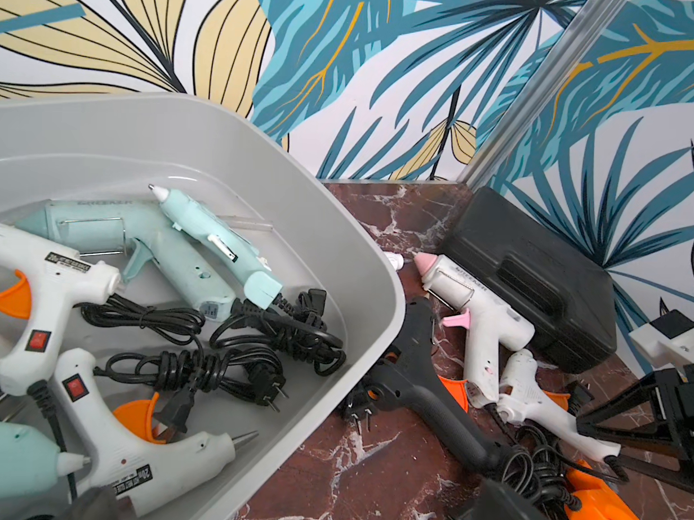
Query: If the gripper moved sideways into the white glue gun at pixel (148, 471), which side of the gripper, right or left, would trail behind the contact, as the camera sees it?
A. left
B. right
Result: B
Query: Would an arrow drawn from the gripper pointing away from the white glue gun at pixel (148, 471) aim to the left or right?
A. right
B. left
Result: A
